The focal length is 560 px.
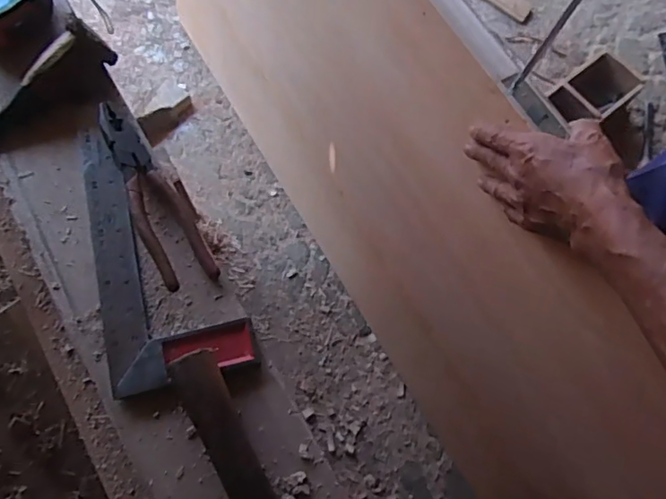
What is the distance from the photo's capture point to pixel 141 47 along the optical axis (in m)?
1.384

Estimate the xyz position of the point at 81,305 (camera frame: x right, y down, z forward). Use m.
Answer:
(-0.219, 0.049, 0.490)

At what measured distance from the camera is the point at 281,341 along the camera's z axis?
117.4cm

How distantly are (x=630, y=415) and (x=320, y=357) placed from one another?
2.277ft

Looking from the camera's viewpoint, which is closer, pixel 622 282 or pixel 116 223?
pixel 622 282

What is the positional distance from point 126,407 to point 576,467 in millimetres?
531

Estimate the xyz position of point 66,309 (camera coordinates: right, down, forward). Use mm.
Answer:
(-233, 52, 493)

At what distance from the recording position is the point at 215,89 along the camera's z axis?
1353 mm

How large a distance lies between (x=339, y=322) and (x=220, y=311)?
715mm

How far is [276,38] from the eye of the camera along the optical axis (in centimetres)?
90.1

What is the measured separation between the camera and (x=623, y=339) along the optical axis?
51.5cm

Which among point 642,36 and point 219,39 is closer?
point 219,39

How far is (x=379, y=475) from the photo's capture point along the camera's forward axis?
109.4cm

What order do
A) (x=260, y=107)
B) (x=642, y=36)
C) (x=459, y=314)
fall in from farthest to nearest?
1. (x=642, y=36)
2. (x=260, y=107)
3. (x=459, y=314)

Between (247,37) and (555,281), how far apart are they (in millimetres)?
712

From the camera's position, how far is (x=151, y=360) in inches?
18.50

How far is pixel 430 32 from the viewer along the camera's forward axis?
559 mm

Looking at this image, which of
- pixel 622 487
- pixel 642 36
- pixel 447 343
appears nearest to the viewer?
pixel 622 487

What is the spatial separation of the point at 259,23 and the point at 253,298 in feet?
1.808

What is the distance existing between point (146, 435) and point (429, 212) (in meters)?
0.447

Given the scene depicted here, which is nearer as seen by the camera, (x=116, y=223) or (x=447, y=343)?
(x=116, y=223)

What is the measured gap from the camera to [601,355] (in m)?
0.553

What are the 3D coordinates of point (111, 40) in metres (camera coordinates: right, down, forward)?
(-0.544, -0.513, 1.381)
